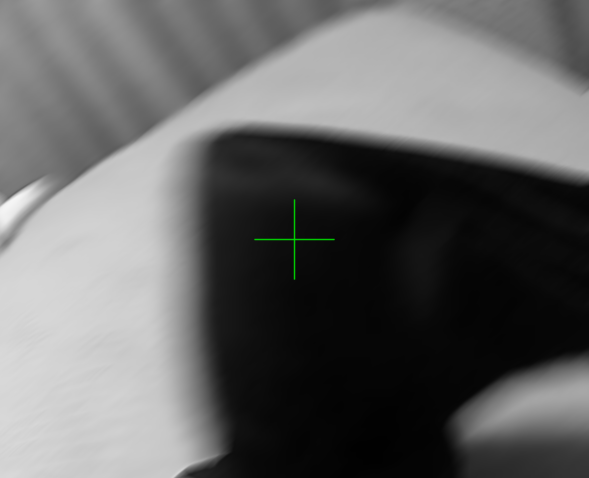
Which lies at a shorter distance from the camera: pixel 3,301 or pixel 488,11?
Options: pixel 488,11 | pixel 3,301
pixel 3,301
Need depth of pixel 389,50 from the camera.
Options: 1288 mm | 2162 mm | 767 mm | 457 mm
767 mm
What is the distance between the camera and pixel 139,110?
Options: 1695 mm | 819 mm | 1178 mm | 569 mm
1695 mm
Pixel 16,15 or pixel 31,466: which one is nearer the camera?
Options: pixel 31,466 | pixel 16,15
pixel 31,466
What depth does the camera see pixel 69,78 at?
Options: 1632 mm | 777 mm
1632 mm
